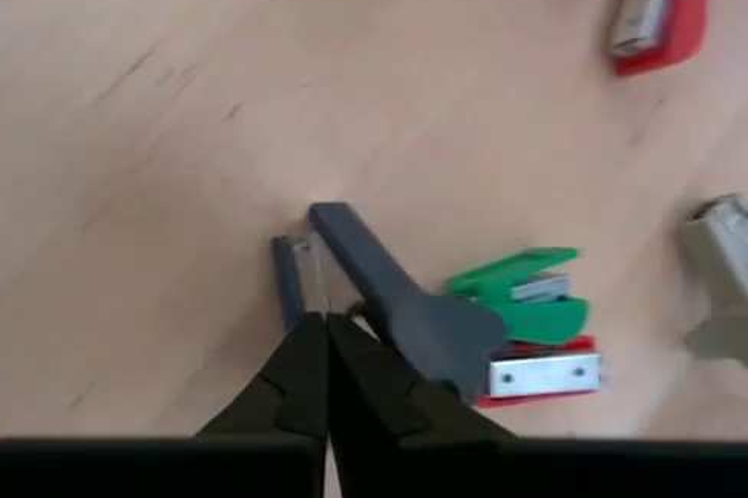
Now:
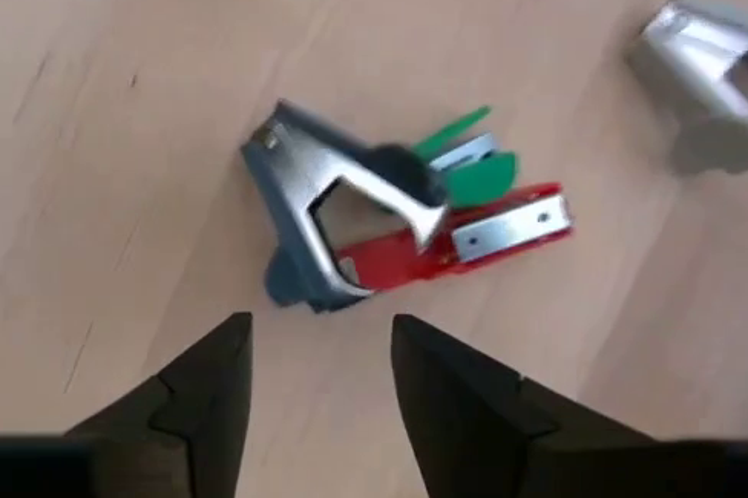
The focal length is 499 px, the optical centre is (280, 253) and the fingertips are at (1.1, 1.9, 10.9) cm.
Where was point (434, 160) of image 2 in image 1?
[513, 287]
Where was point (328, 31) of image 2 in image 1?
[438, 128]
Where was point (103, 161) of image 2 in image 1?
[169, 192]
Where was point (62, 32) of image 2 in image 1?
[171, 32]
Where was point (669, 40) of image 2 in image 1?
[721, 233]
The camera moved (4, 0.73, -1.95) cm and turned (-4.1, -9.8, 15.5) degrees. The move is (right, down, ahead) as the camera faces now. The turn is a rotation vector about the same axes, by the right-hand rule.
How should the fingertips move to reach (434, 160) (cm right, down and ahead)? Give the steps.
In image 1: (513, 287)
Lens distortion: small
Corrected for the turn = (513, 287) rotated by (4.1, 9.8, -15.5) degrees = (623, 171)
Parallax in x = 623 − 434 = 189 px
Pixels from centre = 623 − 280 = 343 px
Depth = (focal length × move right − pixels from centre × move ahead) / parallax = (499 × 4 − 343 × (-1.95)) / 189 = (1996 − (-668.85)) / 189 = 2664.85 / 189 = 14.1 cm
Right of the camera = (x − centre x) × depth / focal length = (434 − 280) × 14.1 / 499 = 4.4 cm
Down from the camera = (y − centre y) × depth / focal length = (160 − 253) × 14.1 / 499 = -2.6 cm
Offset = (right, down, depth) − fingertips = (4.4, -2.6, 14.1) − (1.1, 1.9, 10.9) = (3.3, -4.5, 3.2) cm
Would closing now pinch that exact spot? no
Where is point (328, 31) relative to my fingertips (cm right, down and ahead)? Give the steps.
In image 1: (438, 128)
Lens distortion: small
Corrected for the turn = (438, 128) rotated by (4.1, 9.8, -15.5) degrees = (493, 26)
Parallax in x = 493 − 328 = 165 px
Pixels from centre = 493 − 280 = 213 px
Depth = (focal length × move right − pixels from centre × move ahead) / parallax = (499 × 4 − 213 × (-1.95)) / 165 = (1996 − (-415.35)) / 165 = 2411.35 / 165 = 14.6 cm
Right of the camera = (x − centre x) × depth / focal length = (328 − 280) × 14.6 / 499 = 1.4 cm
Down from the camera = (y − centre y) × depth / focal length = (31 − 253) × 14.6 / 499 = -6.5 cm
Offset = (right, down, depth) − fingertips = (1.4, -6.5, 14.6) − (1.1, 1.9, 10.9) = (0.3, -8.4, 3.7) cm
Would closing now pinch that exact spot? no
